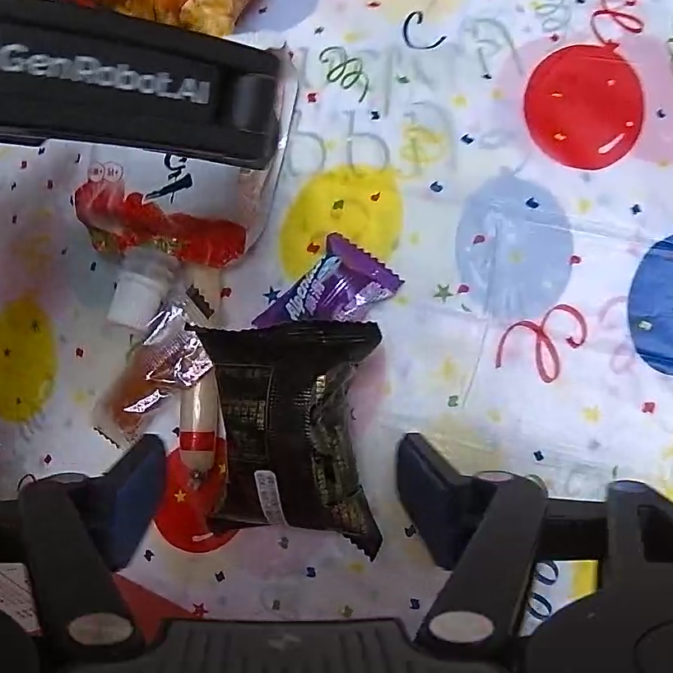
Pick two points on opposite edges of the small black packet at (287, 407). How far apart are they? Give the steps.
Real size: about 5.8 cm
Edge pixels: (287, 323), (287, 525)
Size in the image = 525 - 323 = 202 px
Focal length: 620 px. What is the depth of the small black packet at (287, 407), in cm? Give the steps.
Depth = focal length * real size / size in the image = 620 * 5.8 / 202 = 17.8 cm
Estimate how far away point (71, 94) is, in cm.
7.9
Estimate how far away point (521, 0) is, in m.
0.20
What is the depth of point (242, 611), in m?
0.19
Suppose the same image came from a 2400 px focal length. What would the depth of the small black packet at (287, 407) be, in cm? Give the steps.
Depth = focal length * real size / size in the image = 2400 * 5.8 / 202 = 68.9 cm
